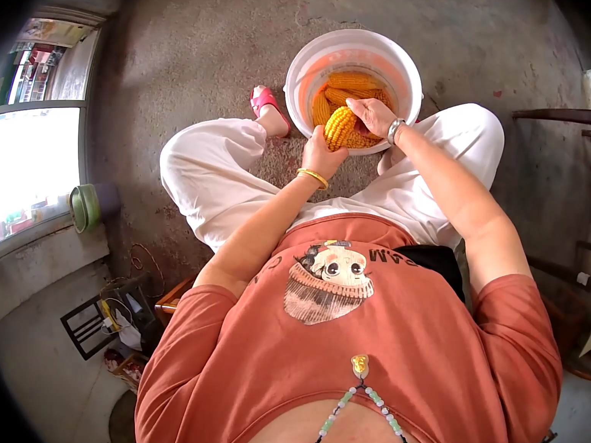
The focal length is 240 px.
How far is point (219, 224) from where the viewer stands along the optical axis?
1.498 feet

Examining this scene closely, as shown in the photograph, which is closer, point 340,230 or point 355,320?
point 355,320

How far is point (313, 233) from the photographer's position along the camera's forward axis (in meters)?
0.345

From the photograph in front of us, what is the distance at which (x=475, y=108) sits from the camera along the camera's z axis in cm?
29.9

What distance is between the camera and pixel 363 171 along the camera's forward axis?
803mm

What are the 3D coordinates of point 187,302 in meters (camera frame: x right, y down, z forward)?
(-0.145, 0.104, 0.272)

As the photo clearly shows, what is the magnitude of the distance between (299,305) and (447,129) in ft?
1.272

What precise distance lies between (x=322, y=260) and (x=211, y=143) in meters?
0.370

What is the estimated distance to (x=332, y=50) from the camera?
0.477m

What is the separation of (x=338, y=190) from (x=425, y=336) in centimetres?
72.0

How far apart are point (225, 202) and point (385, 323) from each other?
0.367 meters

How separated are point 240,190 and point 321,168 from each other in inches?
6.94

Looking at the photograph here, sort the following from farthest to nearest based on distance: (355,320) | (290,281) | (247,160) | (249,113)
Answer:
(249,113), (247,160), (290,281), (355,320)

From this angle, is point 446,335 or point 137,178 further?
point 137,178

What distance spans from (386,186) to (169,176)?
0.459 m

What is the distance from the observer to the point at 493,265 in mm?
208

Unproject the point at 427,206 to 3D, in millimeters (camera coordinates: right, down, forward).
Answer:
(231, -27, 366)

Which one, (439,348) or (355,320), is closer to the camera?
(439,348)

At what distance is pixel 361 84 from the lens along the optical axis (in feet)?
1.994

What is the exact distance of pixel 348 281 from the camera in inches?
9.21

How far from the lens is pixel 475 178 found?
27.1cm

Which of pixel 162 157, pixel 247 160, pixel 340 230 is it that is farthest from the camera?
pixel 247 160

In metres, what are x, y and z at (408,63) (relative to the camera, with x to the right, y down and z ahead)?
(0.238, -0.357, 0.389)
